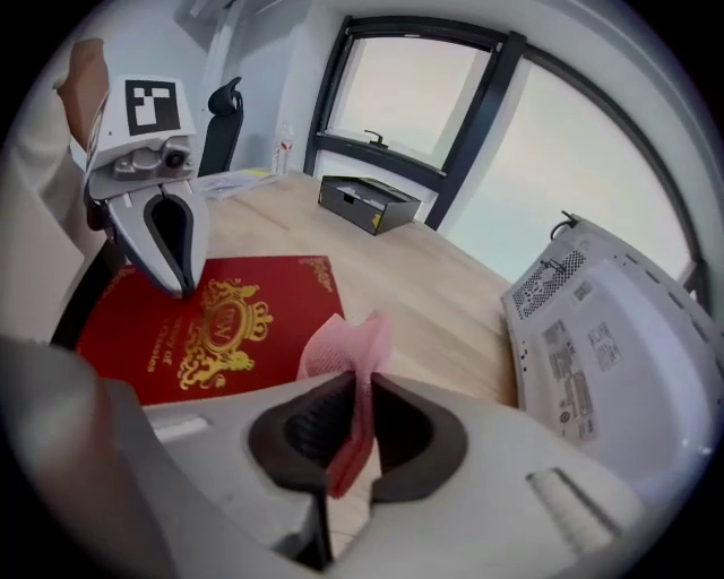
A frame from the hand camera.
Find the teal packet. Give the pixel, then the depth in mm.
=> Not in view
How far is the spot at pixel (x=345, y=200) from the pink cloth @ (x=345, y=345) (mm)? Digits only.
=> 373
